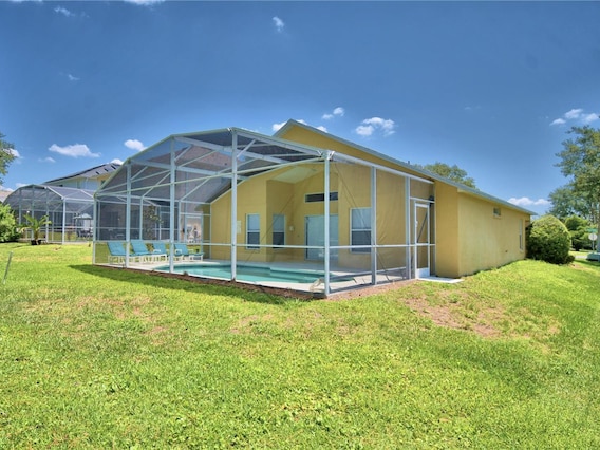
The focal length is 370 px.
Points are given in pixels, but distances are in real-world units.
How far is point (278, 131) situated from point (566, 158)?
34.0 meters

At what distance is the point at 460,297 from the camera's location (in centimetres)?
847

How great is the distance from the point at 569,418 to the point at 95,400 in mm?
4403

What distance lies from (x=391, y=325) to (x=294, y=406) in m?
2.99

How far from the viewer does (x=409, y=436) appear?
3.05 metres

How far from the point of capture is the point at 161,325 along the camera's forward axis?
18.8 ft

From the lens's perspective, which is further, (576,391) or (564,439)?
(576,391)

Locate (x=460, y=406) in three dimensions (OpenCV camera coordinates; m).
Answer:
(1.53, 1.73, 3.60)

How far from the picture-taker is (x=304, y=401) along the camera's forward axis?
3535mm

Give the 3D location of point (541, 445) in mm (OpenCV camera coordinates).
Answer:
(1921, 1755, 3026)

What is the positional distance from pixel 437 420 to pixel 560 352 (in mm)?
3492

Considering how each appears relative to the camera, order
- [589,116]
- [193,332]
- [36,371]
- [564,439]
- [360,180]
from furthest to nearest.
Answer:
[589,116], [360,180], [193,332], [36,371], [564,439]

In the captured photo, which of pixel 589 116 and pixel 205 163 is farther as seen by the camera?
pixel 589 116

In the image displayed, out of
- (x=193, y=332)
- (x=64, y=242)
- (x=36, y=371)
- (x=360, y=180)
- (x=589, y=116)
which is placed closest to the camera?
(x=36, y=371)

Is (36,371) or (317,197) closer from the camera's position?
(36,371)

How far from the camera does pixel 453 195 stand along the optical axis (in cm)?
1138

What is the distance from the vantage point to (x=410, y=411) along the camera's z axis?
11.3ft

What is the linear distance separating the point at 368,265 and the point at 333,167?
2937 millimetres

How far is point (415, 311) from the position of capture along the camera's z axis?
7104 mm

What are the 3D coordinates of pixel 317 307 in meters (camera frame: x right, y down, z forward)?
(0.31, 1.49, 6.68)

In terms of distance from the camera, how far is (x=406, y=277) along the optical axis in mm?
10263

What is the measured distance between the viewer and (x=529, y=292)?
10.0 meters

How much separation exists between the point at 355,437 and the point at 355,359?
1605 mm
